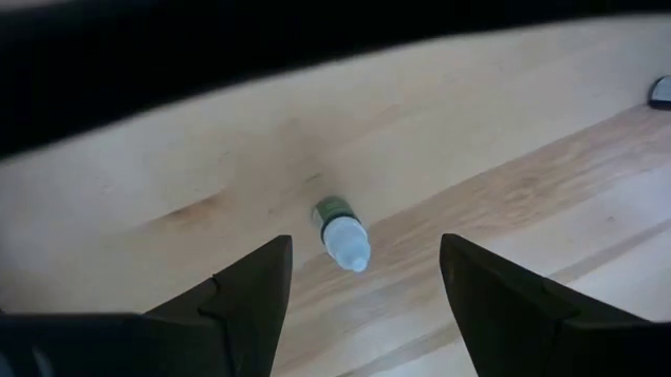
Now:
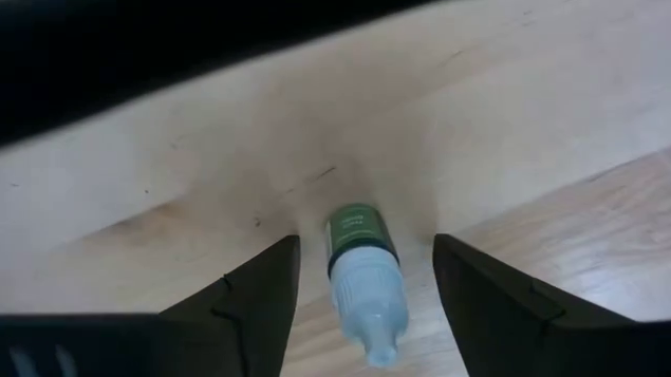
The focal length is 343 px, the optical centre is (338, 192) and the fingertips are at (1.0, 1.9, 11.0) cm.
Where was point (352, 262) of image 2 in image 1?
[336, 227]
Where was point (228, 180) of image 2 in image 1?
[253, 182]
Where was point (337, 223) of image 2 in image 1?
[323, 207]
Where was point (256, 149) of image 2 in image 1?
[272, 162]
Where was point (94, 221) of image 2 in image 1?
[155, 209]
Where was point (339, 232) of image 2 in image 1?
[326, 211]
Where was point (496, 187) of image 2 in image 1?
[422, 181]
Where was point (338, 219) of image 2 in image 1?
[323, 204]
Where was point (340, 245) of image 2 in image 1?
[328, 217]
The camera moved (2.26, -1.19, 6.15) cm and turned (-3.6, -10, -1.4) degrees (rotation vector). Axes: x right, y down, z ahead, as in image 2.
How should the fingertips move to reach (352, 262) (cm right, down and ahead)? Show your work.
In image 1: (336, 227)
Lens distortion: small
Corrected for the turn = (336, 227) rotated by (3.6, 10, 1.4) degrees = (396, 206)
Disparity in y = 206 - 262 = -56 px
Pixels from centre = 206 - 192 = 14 px
Depth = (focal length · move down - pixels from centre · move ahead) / disparity = (343 · (-1.19) - 14 · 6.15) / (-56) = (-408.17 - 86.1) / (-56) = -494.27 / (-56) = 8.8 cm
Right of the camera = (x - centre x) · depth / focal length = (352 - 338) · 8.8 / 343 = 0.4 cm
Down from the camera = (y - centre y) · depth / focal length = (262 - 192) · 8.8 / 343 = 1.8 cm
Offset = (right, down, depth) - fingertips = (0.4, 1.8, 8.8) - (1.0, 1.9, 11.0) = (-0.6, -0.1, -2.2) cm
Would the fingertips close on that exact spot? yes
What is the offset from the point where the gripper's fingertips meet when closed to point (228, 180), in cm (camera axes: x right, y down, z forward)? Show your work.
In image 1: (253, 182)
Lens distortion: small
Corrected for the turn = (253, 182) rotated by (3.6, 10, 1.4) degrees = (315, 160)
Disparity in x = 315 - 228 = 87 px
Pixels from centre = 315 - 338 = -23 px
Depth = (focal length · move right - pixels from centre · move ahead) / disparity = (343 · 2.26 - (-23) · 6.15) / 87 = (775.18 - (-141.45)) / 87 = 916.63 / 87 = 10.5 cm
Right of the camera = (x - centre x) · depth / focal length = (228 - 338) · 10.5 / 343 = -3.4 cm
Down from the camera = (y - centre y) · depth / focal length = (180 - 192) · 10.5 / 343 = -0.4 cm
Offset = (right, down, depth) - fingertips = (-3.4, -0.4, 10.5) - (1.0, 1.9, 11.0) = (-4.4, -2.3, -0.5) cm
Would the fingertips close on that exact spot? no
